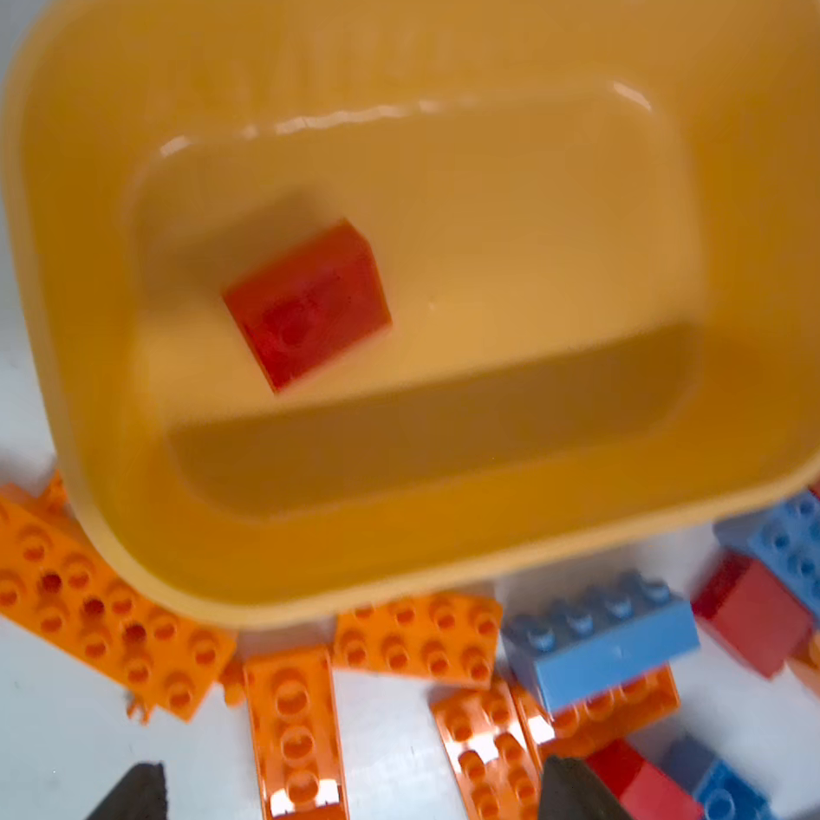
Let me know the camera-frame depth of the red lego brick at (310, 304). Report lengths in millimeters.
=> 191 millimeters from the camera.
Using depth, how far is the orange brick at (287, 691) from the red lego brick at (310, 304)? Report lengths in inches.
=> 5.2 inches
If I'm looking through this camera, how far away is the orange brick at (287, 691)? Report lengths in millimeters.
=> Estimated at 218 millimeters.
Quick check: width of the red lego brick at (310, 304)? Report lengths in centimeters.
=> I'd say 4.8 centimeters.
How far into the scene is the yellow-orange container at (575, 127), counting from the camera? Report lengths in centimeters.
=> About 22.6 centimeters.
